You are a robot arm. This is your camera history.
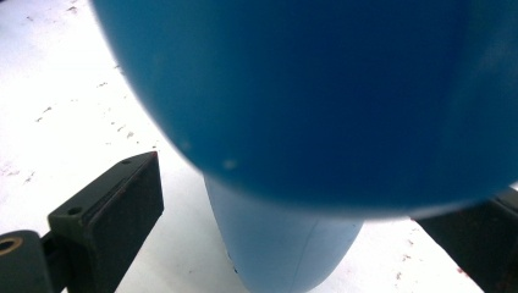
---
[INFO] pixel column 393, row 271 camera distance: 0.14 m
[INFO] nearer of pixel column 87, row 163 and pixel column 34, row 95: Pixel column 87, row 163
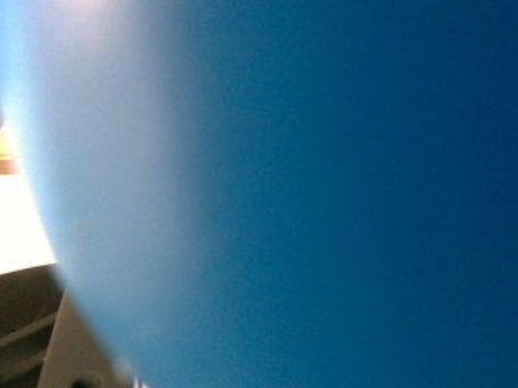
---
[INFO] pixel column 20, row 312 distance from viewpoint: 0.33 m
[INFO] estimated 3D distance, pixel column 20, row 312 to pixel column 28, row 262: 0.84 m
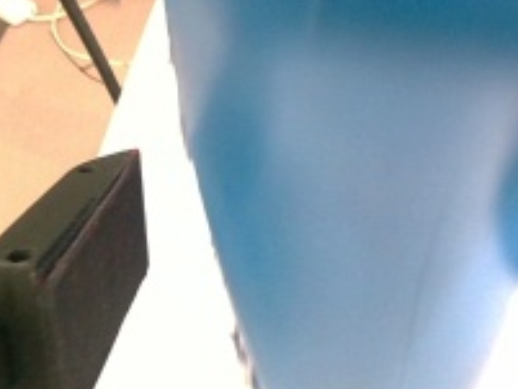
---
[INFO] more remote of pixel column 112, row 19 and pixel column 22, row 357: Pixel column 112, row 19
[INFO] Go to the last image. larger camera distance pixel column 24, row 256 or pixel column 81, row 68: Pixel column 81, row 68
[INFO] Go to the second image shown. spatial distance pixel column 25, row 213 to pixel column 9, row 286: 0.96 m
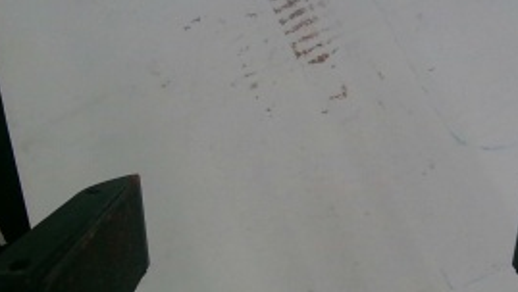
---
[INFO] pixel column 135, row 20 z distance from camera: 0.35 m
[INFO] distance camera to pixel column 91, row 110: 0.33 m
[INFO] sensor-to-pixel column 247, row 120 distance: 0.31 m
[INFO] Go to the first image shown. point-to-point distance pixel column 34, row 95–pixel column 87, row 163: 0.09 m
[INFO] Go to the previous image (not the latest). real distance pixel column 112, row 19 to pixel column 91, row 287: 1.68 m
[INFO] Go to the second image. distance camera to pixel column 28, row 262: 1.03 m
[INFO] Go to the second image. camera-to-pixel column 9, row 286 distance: 0.36 m
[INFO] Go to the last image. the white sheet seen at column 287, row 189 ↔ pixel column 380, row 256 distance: 0.08 m
